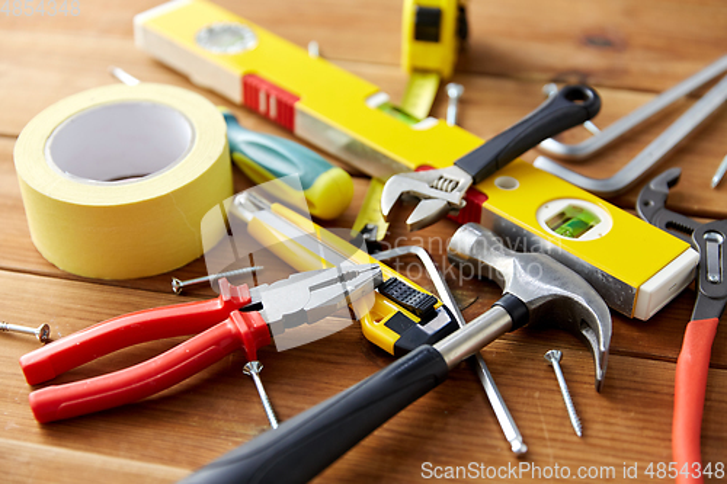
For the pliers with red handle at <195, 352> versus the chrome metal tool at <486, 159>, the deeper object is the chrome metal tool.
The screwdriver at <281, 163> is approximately 26 mm in width.
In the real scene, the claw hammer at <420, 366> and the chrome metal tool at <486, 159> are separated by 155 mm, point to point.
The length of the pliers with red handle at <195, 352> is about 176 mm.
